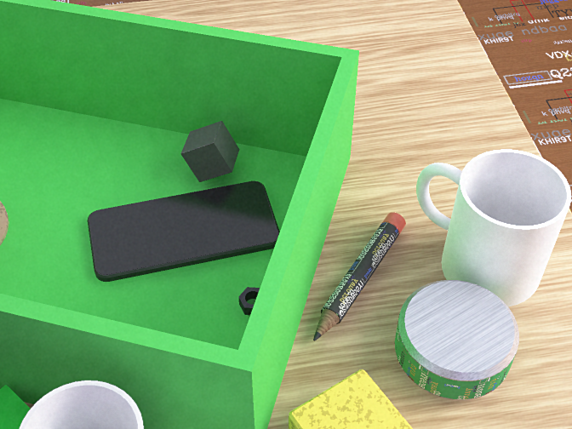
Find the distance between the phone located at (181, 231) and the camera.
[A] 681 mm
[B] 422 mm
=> A
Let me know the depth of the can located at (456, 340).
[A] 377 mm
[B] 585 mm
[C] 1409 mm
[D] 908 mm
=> B
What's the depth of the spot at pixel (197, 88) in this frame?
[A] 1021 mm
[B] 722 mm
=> B
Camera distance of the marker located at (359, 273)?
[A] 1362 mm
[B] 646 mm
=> B
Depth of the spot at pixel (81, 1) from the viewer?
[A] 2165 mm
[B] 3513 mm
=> A
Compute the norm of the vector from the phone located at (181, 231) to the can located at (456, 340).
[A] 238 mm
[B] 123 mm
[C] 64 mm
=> A
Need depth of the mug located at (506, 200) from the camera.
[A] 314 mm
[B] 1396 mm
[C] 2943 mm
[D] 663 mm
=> D
